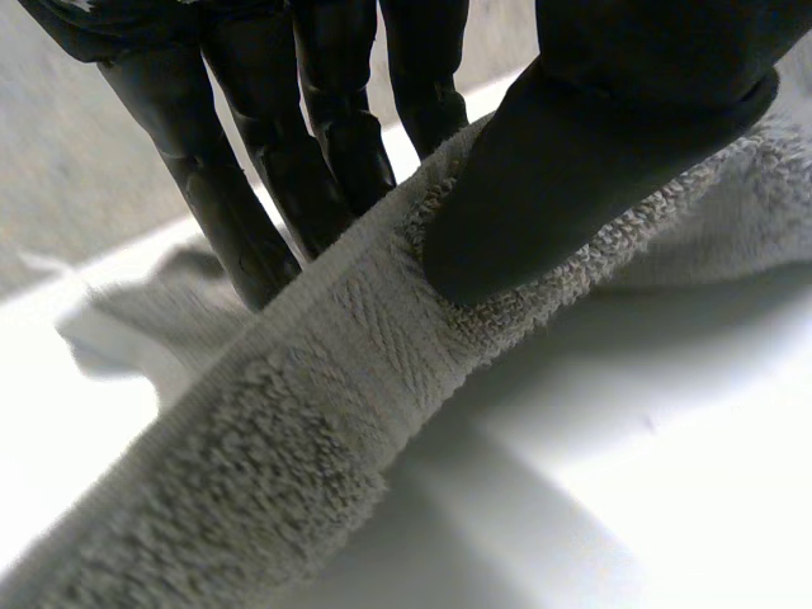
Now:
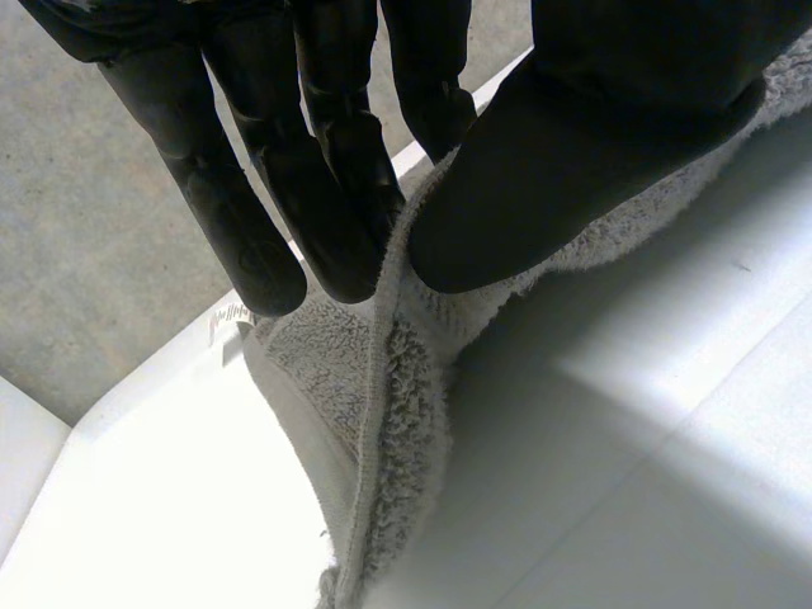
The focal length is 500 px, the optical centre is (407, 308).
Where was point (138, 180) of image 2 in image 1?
out of view
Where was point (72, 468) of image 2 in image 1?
out of view
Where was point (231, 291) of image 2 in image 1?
[9, 299]
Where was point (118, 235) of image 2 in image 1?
out of view
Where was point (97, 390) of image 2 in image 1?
out of view
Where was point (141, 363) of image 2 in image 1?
out of view
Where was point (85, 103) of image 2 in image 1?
out of view
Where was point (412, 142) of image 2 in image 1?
hidden
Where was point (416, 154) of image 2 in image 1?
hidden
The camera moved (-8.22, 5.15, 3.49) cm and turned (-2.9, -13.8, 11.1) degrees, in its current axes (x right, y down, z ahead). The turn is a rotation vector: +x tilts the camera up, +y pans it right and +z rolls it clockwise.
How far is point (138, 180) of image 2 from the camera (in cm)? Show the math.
Match in image 1: out of view, so can't triangulate
Depth ≈ 53.6 cm
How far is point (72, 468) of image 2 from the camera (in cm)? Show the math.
Match in image 1: out of view, so can't triangulate
Depth ≈ 43.4 cm
